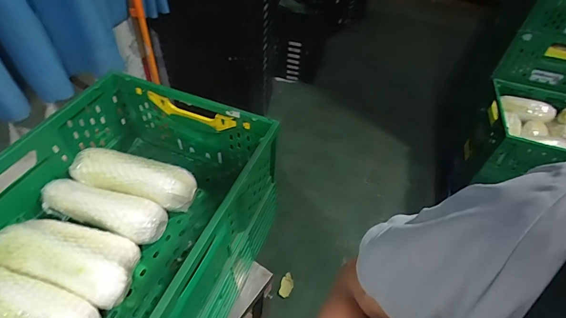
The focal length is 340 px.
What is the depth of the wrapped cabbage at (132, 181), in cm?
70.9
